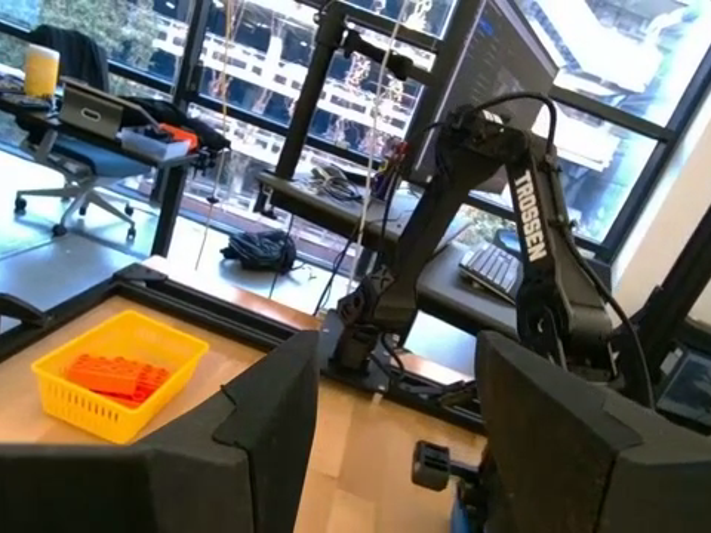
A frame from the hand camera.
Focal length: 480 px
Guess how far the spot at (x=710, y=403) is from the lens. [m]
3.122 m
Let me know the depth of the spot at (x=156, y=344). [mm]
587 mm
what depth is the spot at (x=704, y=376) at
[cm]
308.2 cm
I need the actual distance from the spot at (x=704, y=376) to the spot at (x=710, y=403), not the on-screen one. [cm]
20.3 cm
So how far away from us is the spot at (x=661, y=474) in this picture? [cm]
5.0 cm
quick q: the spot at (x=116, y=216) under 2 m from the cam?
no
